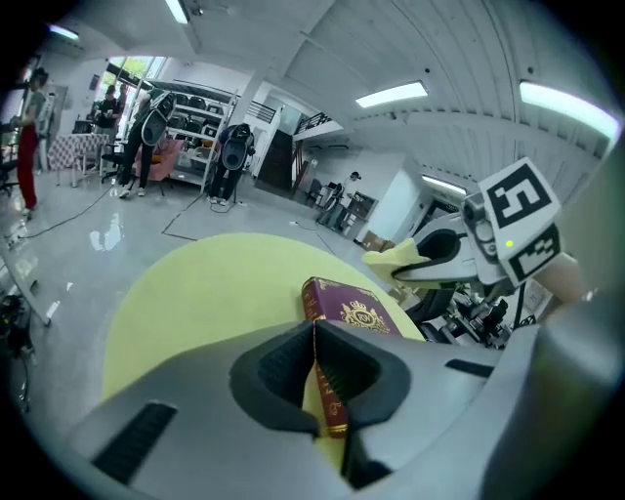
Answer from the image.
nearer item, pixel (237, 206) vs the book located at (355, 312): book located at (355, 312)
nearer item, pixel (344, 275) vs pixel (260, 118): pixel (344, 275)
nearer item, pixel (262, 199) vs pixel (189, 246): pixel (189, 246)
